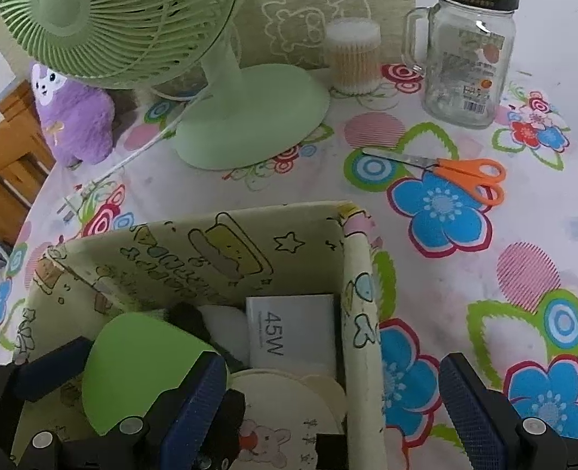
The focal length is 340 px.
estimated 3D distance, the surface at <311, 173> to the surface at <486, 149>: 6.4 inches.
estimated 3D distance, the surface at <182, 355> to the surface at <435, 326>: 5.9 inches.
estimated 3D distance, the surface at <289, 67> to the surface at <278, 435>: 14.5 inches.
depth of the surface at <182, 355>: 5.7 inches.
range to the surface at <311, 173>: 11.3 inches.
